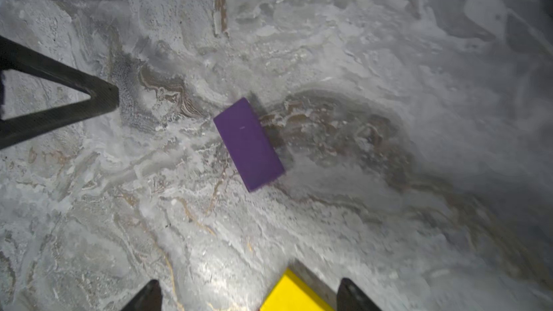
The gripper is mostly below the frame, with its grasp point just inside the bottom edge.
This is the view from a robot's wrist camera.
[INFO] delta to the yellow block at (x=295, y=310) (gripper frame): right by 2.7 cm / down by 5.3 cm / forward by 2.7 cm
